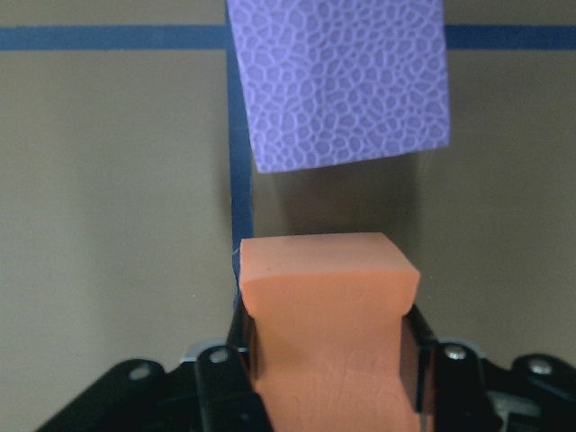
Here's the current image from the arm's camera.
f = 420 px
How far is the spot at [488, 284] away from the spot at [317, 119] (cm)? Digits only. 13.7
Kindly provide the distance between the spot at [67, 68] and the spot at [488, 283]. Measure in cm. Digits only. 21.7
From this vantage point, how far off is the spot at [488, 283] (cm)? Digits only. 20.6
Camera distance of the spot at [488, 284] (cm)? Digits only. 20.6
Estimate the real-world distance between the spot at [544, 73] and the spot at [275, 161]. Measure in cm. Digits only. 13.6
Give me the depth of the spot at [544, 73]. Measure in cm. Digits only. 18.2
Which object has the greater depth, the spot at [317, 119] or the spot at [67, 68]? spot at [67, 68]
